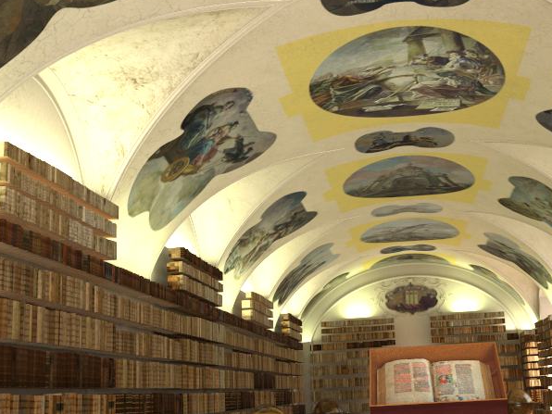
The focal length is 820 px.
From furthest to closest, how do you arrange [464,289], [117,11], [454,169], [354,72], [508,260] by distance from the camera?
[464,289]
[508,260]
[454,169]
[354,72]
[117,11]

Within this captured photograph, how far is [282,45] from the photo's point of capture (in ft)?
44.9

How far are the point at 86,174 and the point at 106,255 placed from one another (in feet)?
5.60

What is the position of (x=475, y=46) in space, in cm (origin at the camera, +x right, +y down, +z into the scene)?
(351, -282, 1422)

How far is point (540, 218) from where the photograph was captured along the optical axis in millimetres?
23831

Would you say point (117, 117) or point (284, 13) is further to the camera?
point (117, 117)

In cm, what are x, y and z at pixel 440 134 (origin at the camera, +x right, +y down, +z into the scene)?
(392, -172, 1933)

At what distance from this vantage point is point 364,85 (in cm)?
1614

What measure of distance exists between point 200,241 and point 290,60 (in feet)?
28.3

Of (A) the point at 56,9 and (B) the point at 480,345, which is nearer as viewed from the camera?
(B) the point at 480,345

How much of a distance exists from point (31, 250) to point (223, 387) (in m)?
10.9

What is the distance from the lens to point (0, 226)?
400 inches

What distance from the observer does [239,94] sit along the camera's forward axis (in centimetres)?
1483

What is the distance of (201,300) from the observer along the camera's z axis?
19984 millimetres

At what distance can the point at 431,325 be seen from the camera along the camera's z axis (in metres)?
37.1

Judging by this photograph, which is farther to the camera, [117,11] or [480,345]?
[117,11]

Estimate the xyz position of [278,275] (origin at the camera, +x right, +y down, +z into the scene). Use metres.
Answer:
(0.10, 2.44, 29.27)

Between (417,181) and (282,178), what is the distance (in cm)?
507

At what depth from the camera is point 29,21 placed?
32.4ft

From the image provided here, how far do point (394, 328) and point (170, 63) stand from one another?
26.3 meters

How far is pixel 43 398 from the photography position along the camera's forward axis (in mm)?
10890

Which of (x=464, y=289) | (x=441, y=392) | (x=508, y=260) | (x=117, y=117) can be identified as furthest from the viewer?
(x=464, y=289)

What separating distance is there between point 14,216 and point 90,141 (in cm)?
384
